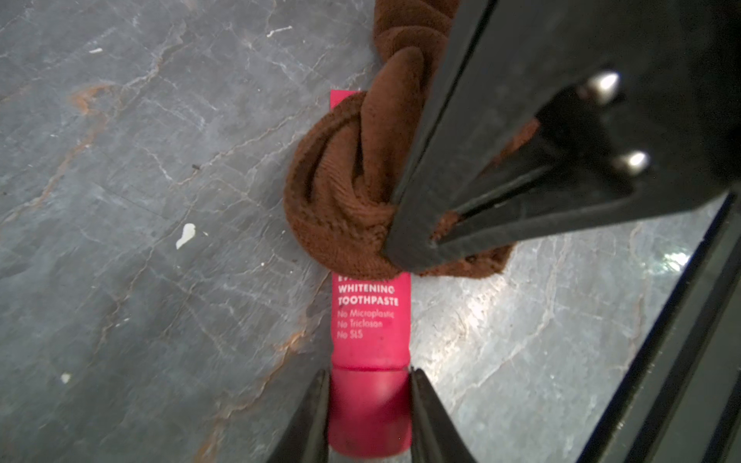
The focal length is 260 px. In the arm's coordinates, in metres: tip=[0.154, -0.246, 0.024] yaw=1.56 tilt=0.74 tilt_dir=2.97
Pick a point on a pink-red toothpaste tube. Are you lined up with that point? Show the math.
Pink-red toothpaste tube: pixel (370, 320)
Where the gripper would land, going straight down: (362, 368)
Offset right in the picture ≈ -0.001 m
Offset up in the picture ≈ 0.020 m
Picture right, in the arm's axes = (cos(yaw), sin(yaw)) = (cos(1.56), sin(1.56)) = (0.011, 1.000)
Picture up, in the arm's axes = (-sin(yaw), cos(yaw)) = (-1.000, 0.011)
Move = offset right × picture right + offset up × picture up = -0.001 × (0.011, 1.000) + 0.020 × (-1.000, 0.011) = (-0.020, -0.001) m
Target = tip + move = (0.154, -0.246) + (-0.020, -0.001) = (0.134, -0.247) m
Distance to move = √((-0.020)² + (-0.001)²) = 0.02002 m
Lined up (within 0.02 m)? 0.02002 ≥ 0.02, so no
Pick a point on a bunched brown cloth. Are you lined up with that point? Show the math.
Bunched brown cloth: pixel (341, 193)
Where the gripper would land, going straight down: (362, 368)
Offset right in the picture ≈ -0.013 m
Offset up in the picture ≈ 0.058 m
Picture right, in the arm's axes = (cos(yaw), sin(yaw)) = (cos(1.56), sin(1.56)) = (0.011, 1.000)
Picture up, in the arm's axes = (-sin(yaw), cos(yaw)) = (-1.000, 0.011)
Move = offset right × picture right + offset up × picture up = -0.013 × (0.011, 1.000) + 0.058 × (-1.000, 0.011) = (-0.058, -0.012) m
Target = tip + move = (0.154, -0.246) + (-0.058, -0.012) = (0.096, -0.258) m
Distance to move = √((-0.058)² + (-0.012)²) = 0.059 m
Lined up (within 0.02 m)? 0.059 ≥ 0.02, so no
